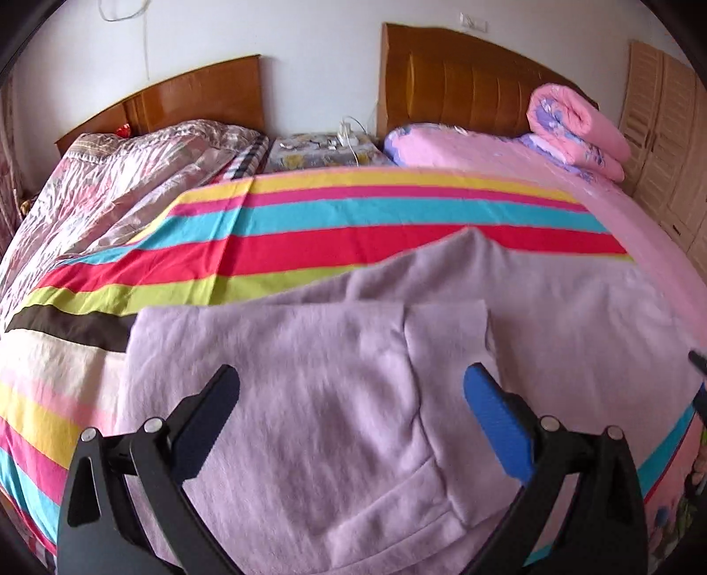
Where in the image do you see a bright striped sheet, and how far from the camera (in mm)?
(309, 220), 316 mm

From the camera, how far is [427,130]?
106.7 centimetres

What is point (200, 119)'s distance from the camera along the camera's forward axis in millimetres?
1072

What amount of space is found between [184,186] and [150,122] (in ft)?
2.651

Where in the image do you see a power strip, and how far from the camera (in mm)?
(345, 132), 1154 mm

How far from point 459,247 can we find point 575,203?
1.505ft

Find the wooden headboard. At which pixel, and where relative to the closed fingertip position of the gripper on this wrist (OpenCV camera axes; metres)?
[455, 79], offset (0.536, -1.126, 0.900)

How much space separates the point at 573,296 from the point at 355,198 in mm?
294

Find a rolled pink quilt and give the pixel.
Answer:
(579,128)

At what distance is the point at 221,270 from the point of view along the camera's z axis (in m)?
0.254

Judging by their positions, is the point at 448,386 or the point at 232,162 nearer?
the point at 448,386

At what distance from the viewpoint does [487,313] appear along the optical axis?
168mm

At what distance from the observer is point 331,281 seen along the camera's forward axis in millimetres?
220

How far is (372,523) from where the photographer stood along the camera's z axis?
100mm

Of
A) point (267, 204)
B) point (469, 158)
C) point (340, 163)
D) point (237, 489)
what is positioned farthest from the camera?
point (340, 163)

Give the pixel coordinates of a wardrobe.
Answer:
(663, 141)

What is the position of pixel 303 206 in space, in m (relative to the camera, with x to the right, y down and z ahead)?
(-0.062, -0.107, 0.337)

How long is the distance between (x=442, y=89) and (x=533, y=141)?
0.593 metres

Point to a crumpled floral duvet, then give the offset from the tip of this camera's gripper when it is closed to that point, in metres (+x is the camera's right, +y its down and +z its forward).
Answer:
(132,176), offset (-0.938, -0.517, 0.673)

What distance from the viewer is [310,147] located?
1114mm

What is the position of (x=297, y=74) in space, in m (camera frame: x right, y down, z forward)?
(-0.283, -1.103, 1.060)

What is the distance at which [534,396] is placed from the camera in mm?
152

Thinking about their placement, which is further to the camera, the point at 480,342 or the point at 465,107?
the point at 465,107
